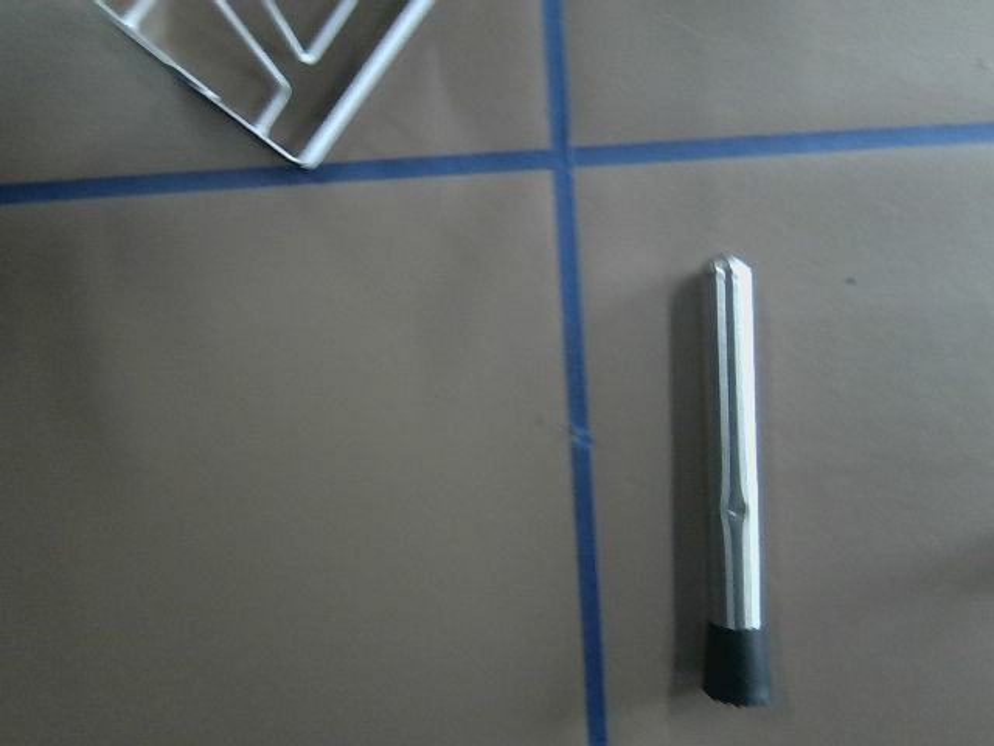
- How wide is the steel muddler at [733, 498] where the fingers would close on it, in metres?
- My estimate is 0.024 m.
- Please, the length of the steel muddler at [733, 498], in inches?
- 8.5 in, roughly.
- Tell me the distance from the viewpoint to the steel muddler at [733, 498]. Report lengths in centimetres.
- 35.1 cm, roughly.
